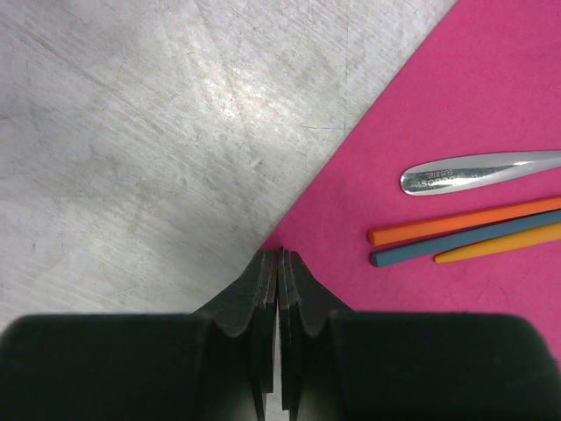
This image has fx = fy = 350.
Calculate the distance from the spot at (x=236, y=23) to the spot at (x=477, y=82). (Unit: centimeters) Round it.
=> 11 cm
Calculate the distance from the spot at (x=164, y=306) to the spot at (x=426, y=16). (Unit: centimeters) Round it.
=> 17 cm
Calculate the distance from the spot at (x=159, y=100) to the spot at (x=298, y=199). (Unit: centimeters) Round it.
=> 7 cm
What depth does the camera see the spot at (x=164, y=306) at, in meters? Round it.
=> 0.15 m
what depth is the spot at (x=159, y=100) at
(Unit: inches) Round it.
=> 5 in
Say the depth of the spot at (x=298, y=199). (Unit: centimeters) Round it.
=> 15 cm
